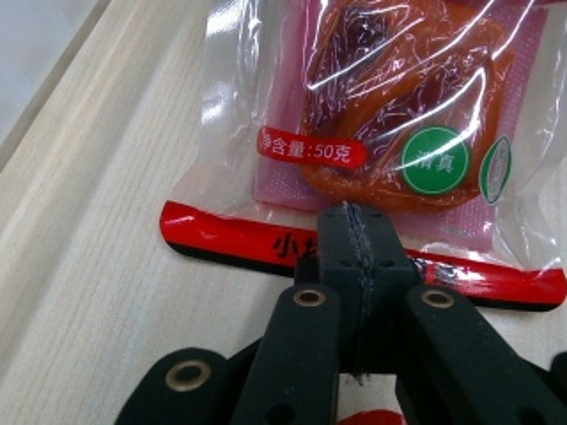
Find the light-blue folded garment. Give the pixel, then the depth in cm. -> not visible
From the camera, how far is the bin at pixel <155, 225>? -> not found
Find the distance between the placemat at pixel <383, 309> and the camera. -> not in this picture
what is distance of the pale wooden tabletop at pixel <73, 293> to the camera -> 11.2 cm
